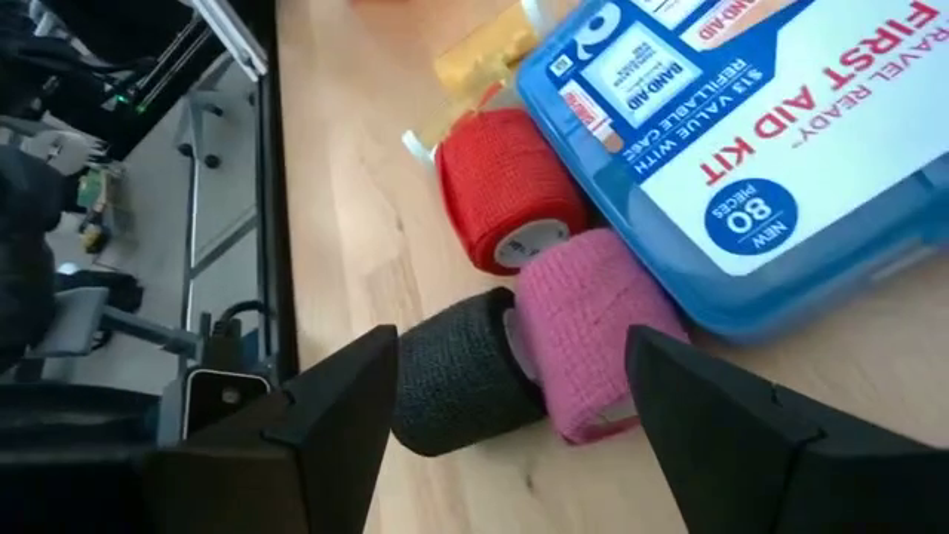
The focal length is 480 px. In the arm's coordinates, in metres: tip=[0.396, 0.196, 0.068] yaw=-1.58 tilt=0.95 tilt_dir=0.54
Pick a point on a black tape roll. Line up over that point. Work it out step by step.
Black tape roll: pixel (469, 398)
Where the gripper would land: (581, 372)
Offset right in the image: about -0.042 m
Offset up in the image: about -0.003 m
Image right, in the arm's axes = (cos(yaw), sin(yaw)) = (cos(-1.58), sin(-1.58)) = (-0.009, -1.000)
Image up, in the arm's axes = (-sin(yaw), cos(yaw)) = (1.000, -0.009)
Move = offset right * image right + offset up * image up = -0.042 * (-0.009, -1.000) + (-0.003) * (1.000, -0.009) = (-0.003, 0.042) m
Goal = tip + move = (0.396, 0.196) + (-0.003, 0.042) = (0.393, 0.238) m
Length of the move = sqrt((-0.003)^2 + 0.042^2) = 0.042 m
Lined up to begin with (within 0.02 m)? 0.042 >= 0.02, so no
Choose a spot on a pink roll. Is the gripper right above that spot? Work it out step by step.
Pink roll: pixel (590, 294)
Where the gripper would land: (581, 372)
Offset right in the image: about 0.005 m
Offset up in the image: about 0.022 m
Image right, in the arm's axes = (cos(yaw), sin(yaw)) = (cos(-1.58), sin(-1.58)) = (-0.009, -1.000)
Image up, in the arm's axes = (-sin(yaw), cos(yaw)) = (1.000, -0.009)
Move = offset right * image right + offset up * image up = 0.005 * (-0.009, -1.000) + 0.022 * (1.000, -0.009) = (0.022, -0.005) m
Goal = tip + move = (0.396, 0.196) + (0.022, -0.005) = (0.418, 0.191) m
Length of the move = sqrt(0.022^2 + (-0.005)^2) = 0.023 m
Lined up (within 0.02 m)? 0.023 >= 0.02, so no
